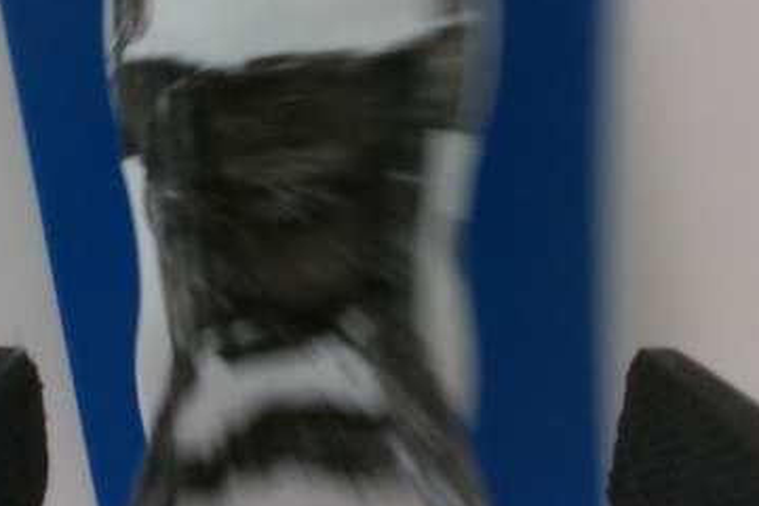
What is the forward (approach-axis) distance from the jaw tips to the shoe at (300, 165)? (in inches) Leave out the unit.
0.6
